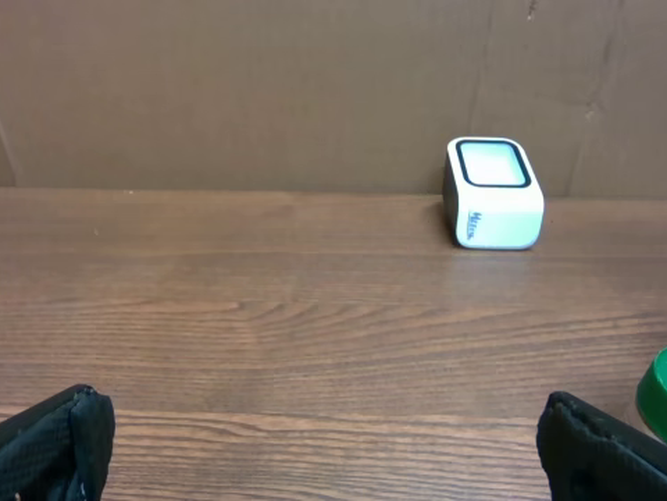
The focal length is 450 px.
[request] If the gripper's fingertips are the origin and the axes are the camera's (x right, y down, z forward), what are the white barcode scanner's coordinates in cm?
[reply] [18.2, -9.3, 37.6]
